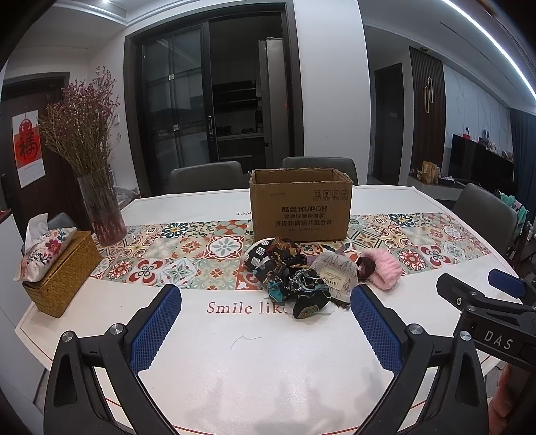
The real-world width of the cardboard box is close to 9.1 inches.
Between the cardboard box and the dark patterned cloths, the lens is nearest to the dark patterned cloths.
